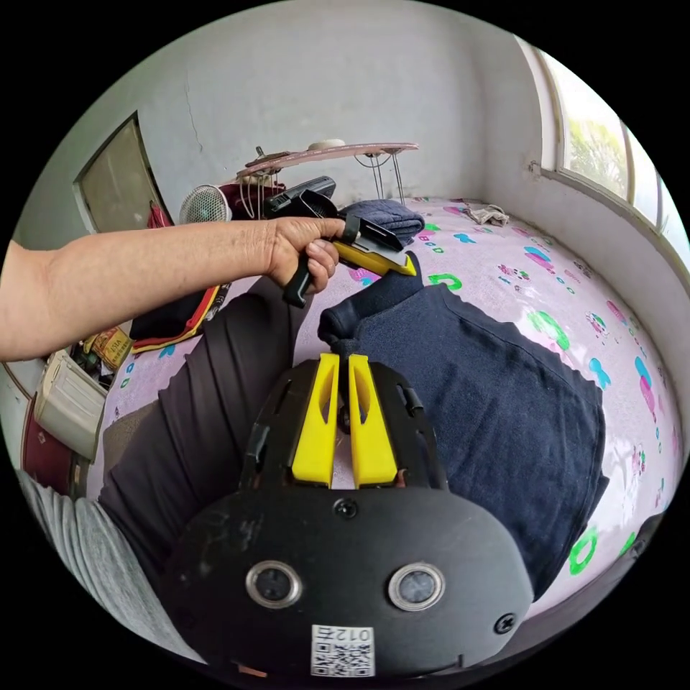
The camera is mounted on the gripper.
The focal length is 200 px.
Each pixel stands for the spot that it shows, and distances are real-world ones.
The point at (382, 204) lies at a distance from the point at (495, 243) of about 1.04 m.
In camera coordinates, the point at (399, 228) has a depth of 1.11 m.
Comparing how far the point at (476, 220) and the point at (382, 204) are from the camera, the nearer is the point at (382, 204).
